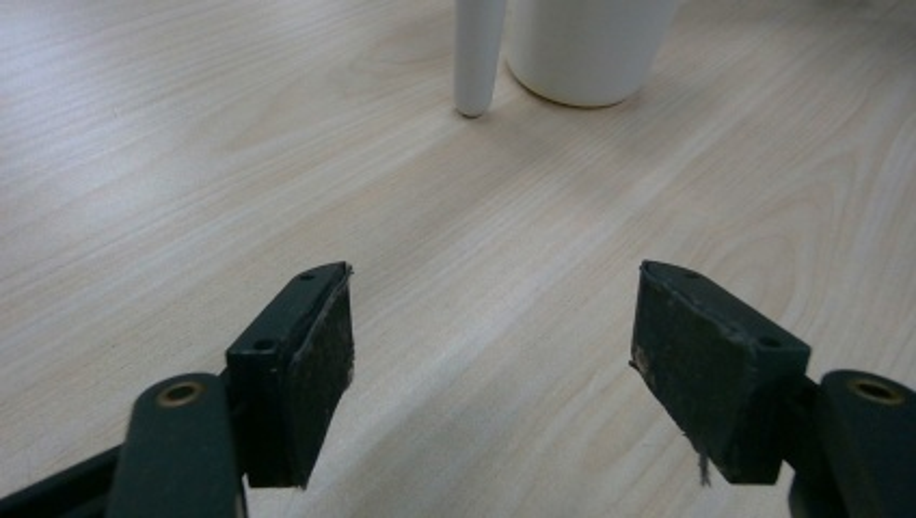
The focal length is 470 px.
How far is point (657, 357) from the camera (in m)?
0.091
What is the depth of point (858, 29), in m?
0.299
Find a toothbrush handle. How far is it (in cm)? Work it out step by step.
Pixel: (469, 59)
Edge pixels: (454, 56), (497, 58)
Apparent span = sqrt((497 - 454)**2 + (58 - 56)**2) = 43 px
Actual span ~ 1.8 cm
Depth = focal length * actual span / apparent span = 470 * 1.8 / 43 = 19.7 cm
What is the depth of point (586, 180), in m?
0.196
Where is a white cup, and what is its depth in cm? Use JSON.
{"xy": [584, 42], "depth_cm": 19.5}
